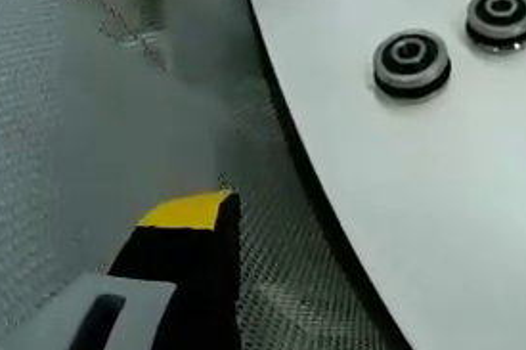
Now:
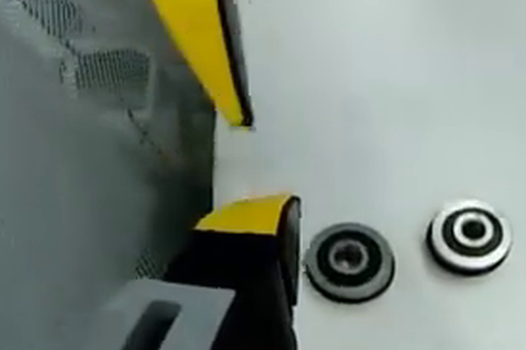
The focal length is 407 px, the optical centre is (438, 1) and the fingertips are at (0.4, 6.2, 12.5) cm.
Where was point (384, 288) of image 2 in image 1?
[445, 71]
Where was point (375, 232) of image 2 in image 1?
[424, 30]
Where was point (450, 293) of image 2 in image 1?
[500, 63]
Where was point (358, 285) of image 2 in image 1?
[423, 72]
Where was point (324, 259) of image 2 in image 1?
[388, 57]
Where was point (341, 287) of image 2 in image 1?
[406, 76]
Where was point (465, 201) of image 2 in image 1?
out of view
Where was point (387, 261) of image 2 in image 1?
[441, 48]
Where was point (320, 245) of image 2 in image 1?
[381, 52]
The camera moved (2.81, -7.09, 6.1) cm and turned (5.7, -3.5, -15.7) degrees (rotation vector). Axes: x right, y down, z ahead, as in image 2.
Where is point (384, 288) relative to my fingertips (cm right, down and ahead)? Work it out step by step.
Match in image 1: (445, 71)
Lens distortion: too large to triangulate
Depth ≈ 15.3 cm
Right of the camera ≈ -2.5 cm
Down from the camera ≈ 13.2 cm
From the fingertips = (right, down, depth) − fingertips = (-2.5, 13.2, 15.3) − (0.4, 6.2, 12.5) = (-2.9, 7.0, 2.8) cm
Between the fingers? no
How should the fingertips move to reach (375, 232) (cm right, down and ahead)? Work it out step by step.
Match in image 1: (424, 30)
Lens distortion: too large to triangulate
Depth ≈ 16.6 cm
Right of the camera ≈ -2.9 cm
Down from the camera ≈ 10.7 cm
From the fingertips = (right, down, depth) − fingertips = (-2.9, 10.7, 16.6) − (0.4, 6.2, 12.5) = (-3.3, 4.5, 4.1) cm
Between the fingers? no
